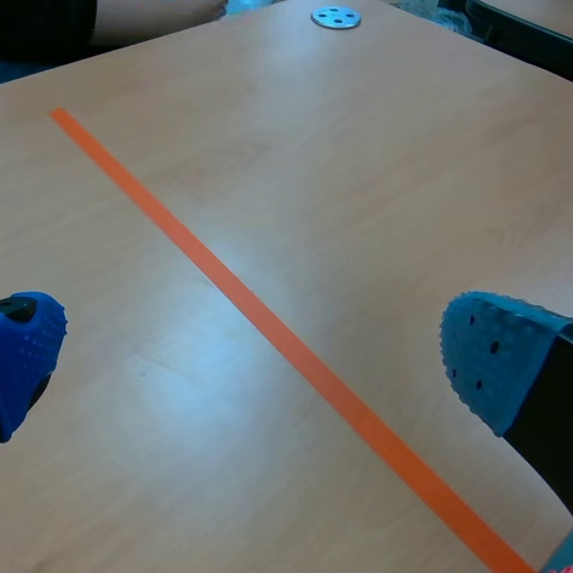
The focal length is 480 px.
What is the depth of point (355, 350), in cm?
34.9
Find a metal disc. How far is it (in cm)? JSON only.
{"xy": [334, 16], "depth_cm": 68.9}
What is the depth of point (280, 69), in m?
0.59
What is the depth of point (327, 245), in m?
0.41
